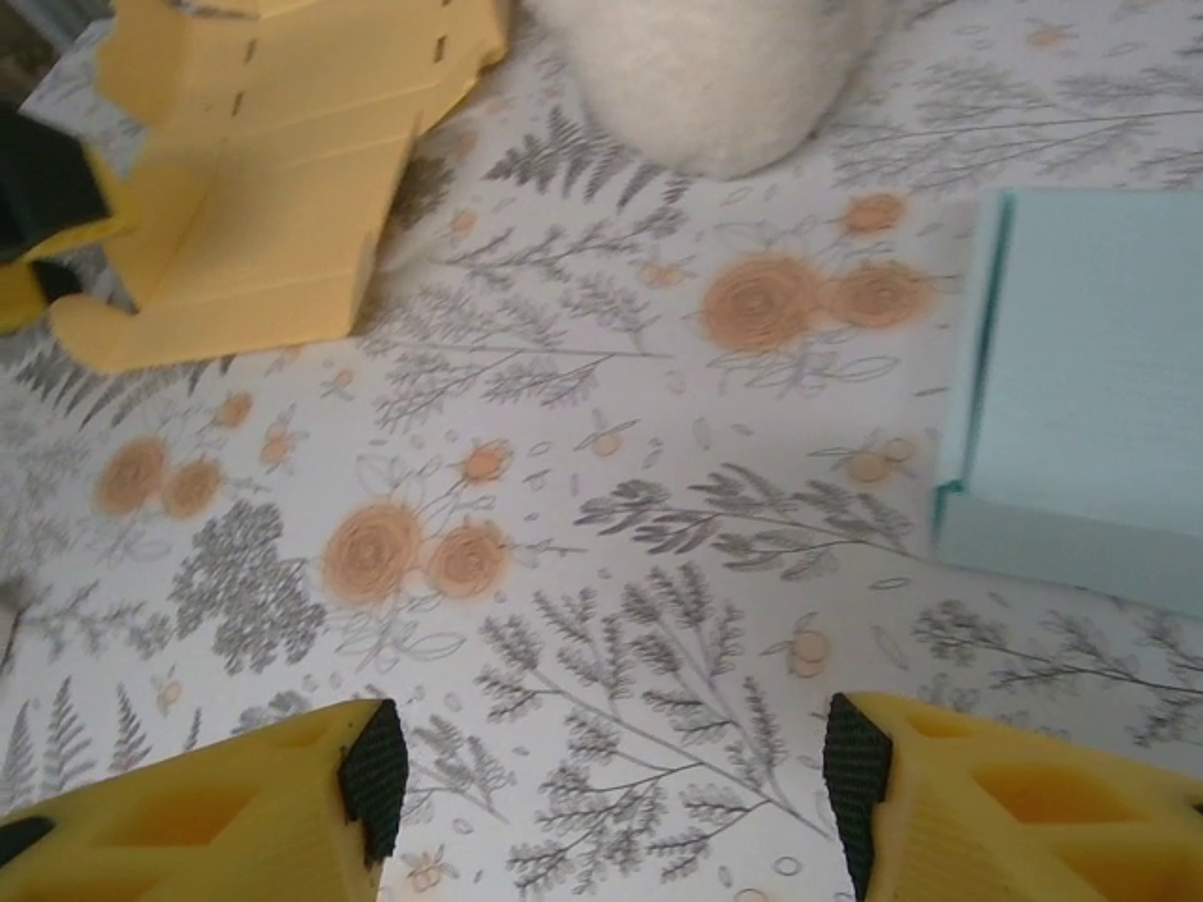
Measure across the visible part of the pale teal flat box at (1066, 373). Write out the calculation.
Real size ≈ 11.1 cm
Opposite edges: (1066, 190), (1066, 583)
Size in pixels = 583 - 190 = 393 px
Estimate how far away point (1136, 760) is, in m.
0.178
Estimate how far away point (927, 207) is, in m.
0.271
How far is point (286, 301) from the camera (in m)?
0.343
